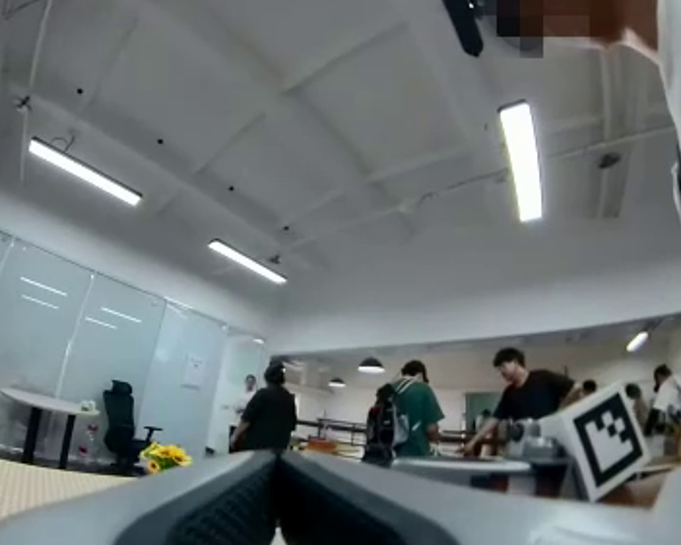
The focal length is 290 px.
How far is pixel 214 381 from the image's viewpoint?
3853 millimetres

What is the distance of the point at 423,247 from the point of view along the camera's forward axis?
174.31 inches

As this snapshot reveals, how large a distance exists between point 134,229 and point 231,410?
3101 millimetres

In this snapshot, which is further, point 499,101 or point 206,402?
point 206,402

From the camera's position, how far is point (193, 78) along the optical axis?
2274 mm

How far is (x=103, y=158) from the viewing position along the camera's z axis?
2736 mm

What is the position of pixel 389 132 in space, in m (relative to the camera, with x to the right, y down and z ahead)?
(0.536, -1.441, 2.998)

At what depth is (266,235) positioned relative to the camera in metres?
4.083

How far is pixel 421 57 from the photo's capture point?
226.4 cm

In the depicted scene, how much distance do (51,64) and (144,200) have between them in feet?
6.835

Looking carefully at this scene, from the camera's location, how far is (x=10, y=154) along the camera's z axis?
2062 mm

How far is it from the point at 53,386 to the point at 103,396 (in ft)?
2.061

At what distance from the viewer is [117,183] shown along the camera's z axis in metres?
2.223

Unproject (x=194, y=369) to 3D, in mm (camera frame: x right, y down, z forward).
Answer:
(-2025, 1376, 3633)

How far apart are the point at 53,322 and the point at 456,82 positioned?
184.34 inches

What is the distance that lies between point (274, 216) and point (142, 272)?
204.4 cm

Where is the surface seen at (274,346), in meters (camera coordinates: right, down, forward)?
(-1.146, 1.317, 5.002)

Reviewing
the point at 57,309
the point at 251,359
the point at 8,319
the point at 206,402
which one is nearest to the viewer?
the point at 8,319

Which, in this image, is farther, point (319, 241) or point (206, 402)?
point (319, 241)

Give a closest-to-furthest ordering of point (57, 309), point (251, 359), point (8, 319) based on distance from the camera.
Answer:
point (8, 319) → point (57, 309) → point (251, 359)

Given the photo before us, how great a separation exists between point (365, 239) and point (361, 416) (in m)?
3.638

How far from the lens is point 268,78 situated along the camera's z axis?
235.1 cm

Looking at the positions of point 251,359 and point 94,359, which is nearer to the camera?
point 94,359
